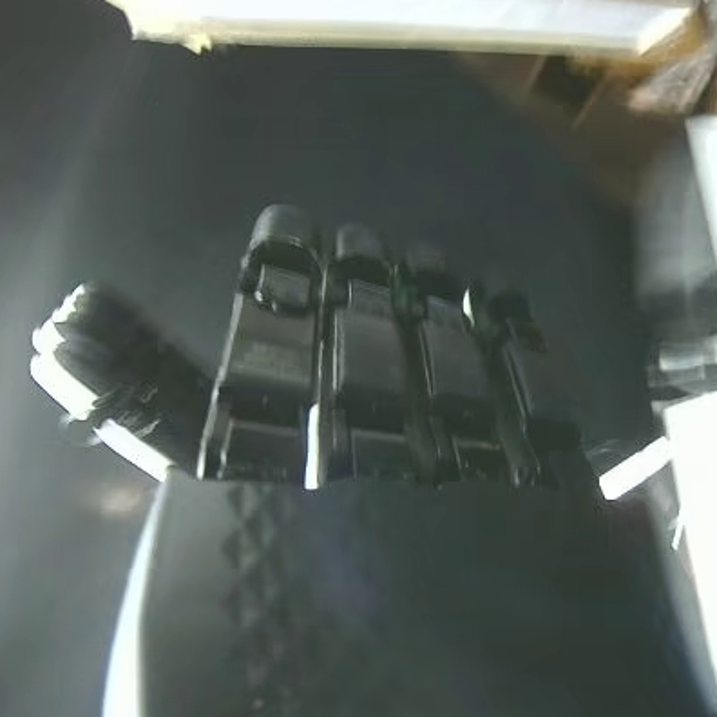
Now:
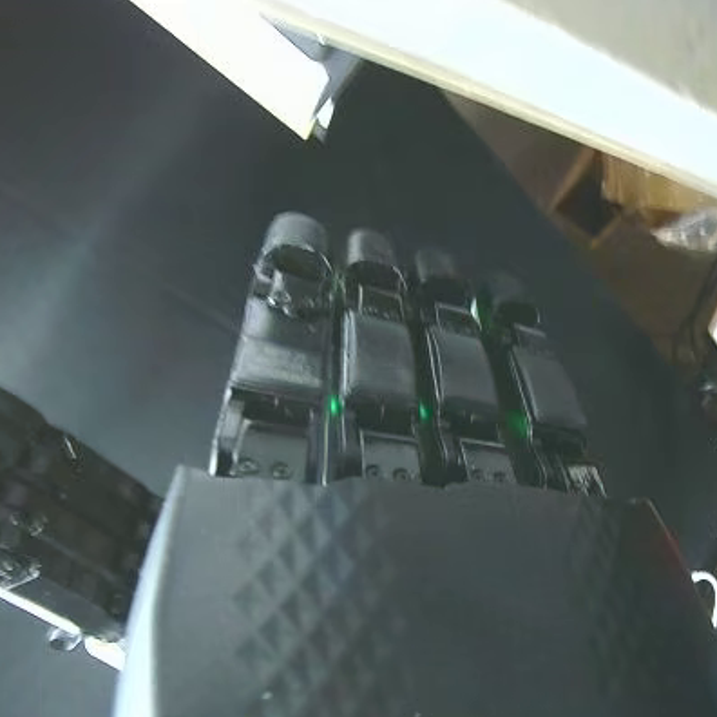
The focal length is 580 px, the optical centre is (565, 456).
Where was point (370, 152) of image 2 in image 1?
[319, 52]
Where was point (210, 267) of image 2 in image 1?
[190, 191]
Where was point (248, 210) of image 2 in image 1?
[213, 131]
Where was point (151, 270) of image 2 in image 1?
[137, 203]
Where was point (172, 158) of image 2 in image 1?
[132, 90]
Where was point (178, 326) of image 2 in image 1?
[173, 253]
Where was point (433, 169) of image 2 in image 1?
[386, 58]
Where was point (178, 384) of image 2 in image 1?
[184, 307]
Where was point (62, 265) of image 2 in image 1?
[58, 210]
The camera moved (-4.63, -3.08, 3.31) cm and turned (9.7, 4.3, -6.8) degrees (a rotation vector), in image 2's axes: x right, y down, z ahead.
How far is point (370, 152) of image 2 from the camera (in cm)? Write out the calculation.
Same point in image 1: (319, 52)
Lens distortion: too large to triangulate
Depth by eye ≈ 50.9 cm
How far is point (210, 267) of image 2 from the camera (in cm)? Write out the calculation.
Same point in image 1: (190, 191)
Lens distortion: too large to triangulate
Depth by eye ≈ 44.0 cm
